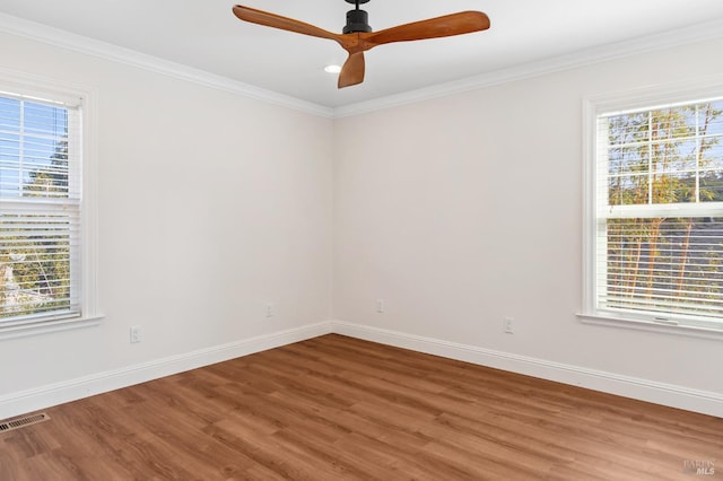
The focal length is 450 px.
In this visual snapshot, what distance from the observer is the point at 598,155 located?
132 inches

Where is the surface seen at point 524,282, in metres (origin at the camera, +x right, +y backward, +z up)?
(1.36, -3.71, -0.35)

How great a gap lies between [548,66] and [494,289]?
187 centimetres

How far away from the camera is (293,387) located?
338cm

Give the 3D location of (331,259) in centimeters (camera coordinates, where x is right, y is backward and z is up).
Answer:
(-34, -513, -21)

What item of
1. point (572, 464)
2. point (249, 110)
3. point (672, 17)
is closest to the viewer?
point (572, 464)

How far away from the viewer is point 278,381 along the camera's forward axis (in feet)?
11.6

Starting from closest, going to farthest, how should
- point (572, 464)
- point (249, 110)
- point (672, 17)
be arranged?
1. point (572, 464)
2. point (672, 17)
3. point (249, 110)

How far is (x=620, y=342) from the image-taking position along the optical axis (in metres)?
3.24

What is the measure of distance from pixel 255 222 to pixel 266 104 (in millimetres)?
1174

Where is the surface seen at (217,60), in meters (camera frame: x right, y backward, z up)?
(-1.14, -3.54, 1.43)

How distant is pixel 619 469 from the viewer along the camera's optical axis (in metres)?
2.26

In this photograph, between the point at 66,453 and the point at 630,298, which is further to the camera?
the point at 630,298

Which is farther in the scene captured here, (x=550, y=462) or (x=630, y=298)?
(x=630, y=298)

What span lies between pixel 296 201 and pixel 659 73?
3.29 m

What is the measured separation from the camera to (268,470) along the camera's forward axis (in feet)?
7.36

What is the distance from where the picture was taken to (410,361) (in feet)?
13.3

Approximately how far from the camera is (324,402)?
10.2 ft

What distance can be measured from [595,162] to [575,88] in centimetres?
59

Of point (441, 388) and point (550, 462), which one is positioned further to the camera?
point (441, 388)

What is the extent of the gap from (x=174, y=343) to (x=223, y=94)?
2223 millimetres

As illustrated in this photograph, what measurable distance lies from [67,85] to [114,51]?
1.41 feet

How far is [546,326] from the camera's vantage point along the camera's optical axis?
3598 mm
